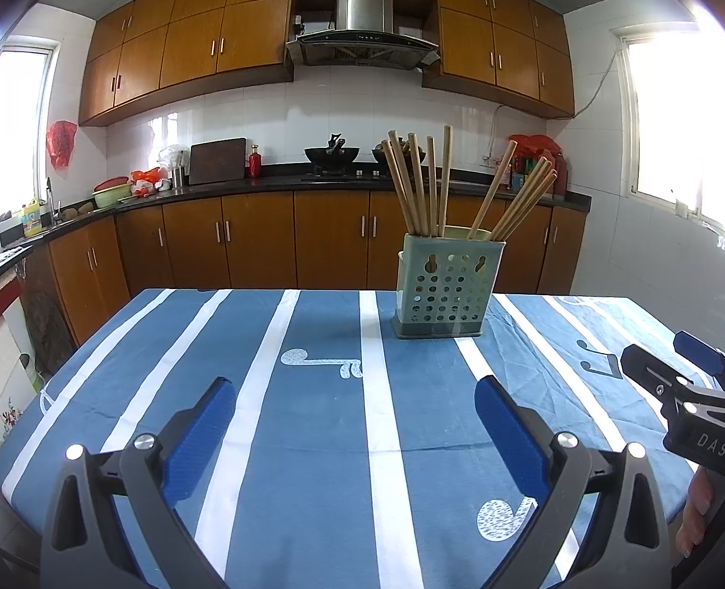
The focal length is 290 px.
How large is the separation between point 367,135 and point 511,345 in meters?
1.843

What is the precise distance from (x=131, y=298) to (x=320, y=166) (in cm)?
150.4

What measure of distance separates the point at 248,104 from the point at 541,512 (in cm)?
223.8

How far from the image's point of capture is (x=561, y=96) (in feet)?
4.533

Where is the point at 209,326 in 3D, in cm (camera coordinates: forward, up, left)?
(39.9, -4.8, 23.3)

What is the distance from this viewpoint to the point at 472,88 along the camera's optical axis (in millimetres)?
1534

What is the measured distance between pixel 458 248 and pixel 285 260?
1.299m

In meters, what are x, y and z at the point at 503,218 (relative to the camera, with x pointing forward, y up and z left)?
(0.323, 0.095, -0.175)

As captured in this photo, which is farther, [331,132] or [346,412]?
[331,132]

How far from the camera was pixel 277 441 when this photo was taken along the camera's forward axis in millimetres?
233

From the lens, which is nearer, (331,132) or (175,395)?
(175,395)

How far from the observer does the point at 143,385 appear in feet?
0.871

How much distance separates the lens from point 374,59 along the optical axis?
1453mm

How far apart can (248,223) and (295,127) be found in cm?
84.5

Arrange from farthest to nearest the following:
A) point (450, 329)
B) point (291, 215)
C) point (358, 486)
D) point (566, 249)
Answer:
point (566, 249), point (291, 215), point (450, 329), point (358, 486)

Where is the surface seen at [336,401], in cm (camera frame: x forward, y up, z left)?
(28.7, -11.0, 2.6)

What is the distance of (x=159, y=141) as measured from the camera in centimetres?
158.9

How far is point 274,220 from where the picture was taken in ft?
4.652

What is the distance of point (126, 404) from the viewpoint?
23.2 centimetres

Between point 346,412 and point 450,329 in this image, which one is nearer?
point 346,412

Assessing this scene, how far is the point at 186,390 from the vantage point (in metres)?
0.274

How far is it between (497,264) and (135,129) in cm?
261.4

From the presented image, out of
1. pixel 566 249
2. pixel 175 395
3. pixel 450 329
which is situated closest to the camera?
pixel 175 395
